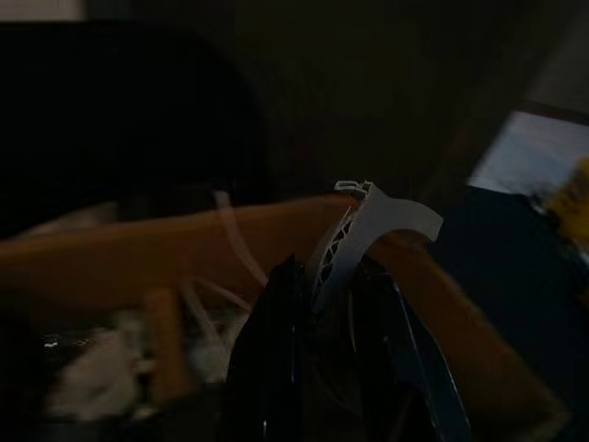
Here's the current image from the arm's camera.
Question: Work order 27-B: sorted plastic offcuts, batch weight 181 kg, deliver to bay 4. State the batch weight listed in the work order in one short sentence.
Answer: The batch weight is 181 kg.

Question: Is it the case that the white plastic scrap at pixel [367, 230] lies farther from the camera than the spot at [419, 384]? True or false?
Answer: True

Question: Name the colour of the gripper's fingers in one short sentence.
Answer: The gripper's fingers are black.

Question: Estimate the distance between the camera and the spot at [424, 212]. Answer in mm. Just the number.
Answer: 120

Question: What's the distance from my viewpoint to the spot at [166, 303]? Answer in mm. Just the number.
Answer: 414

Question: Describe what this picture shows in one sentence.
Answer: In a dimly lit scene, dark gripper fingers hold a curved, pale grey piece with a lattice-like edge above an orange-brown bin containing assorted scraps.

